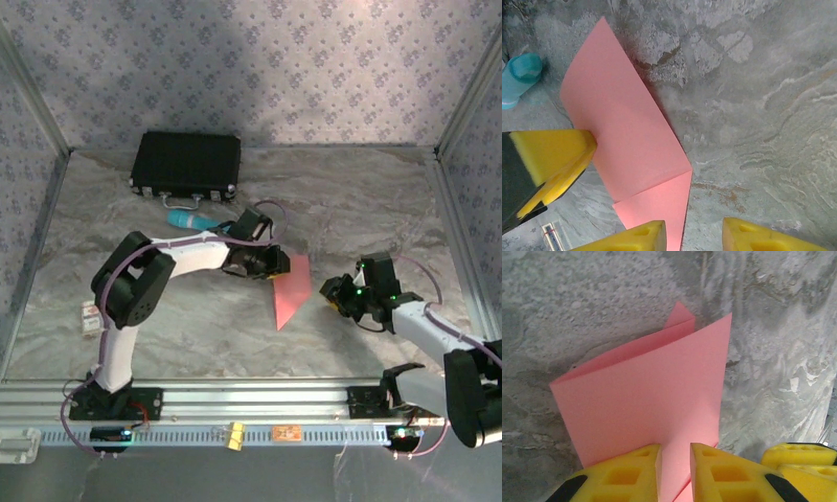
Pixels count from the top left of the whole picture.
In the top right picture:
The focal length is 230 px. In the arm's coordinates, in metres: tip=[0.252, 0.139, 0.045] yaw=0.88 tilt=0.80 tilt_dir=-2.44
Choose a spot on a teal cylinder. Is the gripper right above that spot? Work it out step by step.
Teal cylinder: pixel (518, 77)
Spot straight below the gripper: (739, 199)
Gap right in the image: about -0.270 m
Gap up in the image: about 0.057 m
Image right, in the arm's axes = (cos(yaw), sin(yaw)) = (cos(0.88), sin(0.88)) = (0.637, 0.771)
Image up, in the arm's axes = (-sin(yaw), cos(yaw)) = (-0.771, 0.637)
Move = gap right * image right + gap up * image up = -0.270 * (0.637, 0.771) + 0.057 * (-0.771, 0.637) = (-0.216, -0.172) m
New position = tip + move = (0.252, 0.139) + (-0.216, -0.172) = (0.036, -0.033) m
Distance to move = sqrt((-0.216)^2 + (-0.172)^2) = 0.276 m
Lined up (within 0.02 m)? 0.276 >= 0.02, so no
